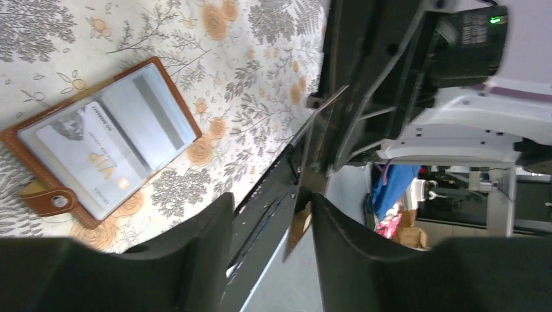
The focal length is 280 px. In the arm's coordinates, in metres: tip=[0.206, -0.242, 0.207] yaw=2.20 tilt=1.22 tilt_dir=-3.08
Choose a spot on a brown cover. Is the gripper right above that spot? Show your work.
Brown cover: pixel (45, 188)
Where the gripper would land: (107, 183)
Offset right in the picture: about -0.043 m
Offset up in the picture: about -0.002 m
Picture right, in the arm's axes = (cos(yaw), sin(yaw)) = (cos(2.20), sin(2.20)) = (-0.589, 0.808)
Picture up, in the arm's axes = (-sin(yaw), cos(yaw)) = (-0.808, -0.589)
Move = offset right * picture right + offset up * picture up = -0.043 * (-0.589, 0.808) + (-0.002) * (-0.808, -0.589) = (0.027, -0.034) m
New position = tip + move = (0.206, -0.242) + (0.027, -0.034) = (0.233, -0.276) m
Distance to move = sqrt(0.027^2 + (-0.034)^2) = 0.043 m
Lined up (within 0.02 m)? 0.043 >= 0.02, so no
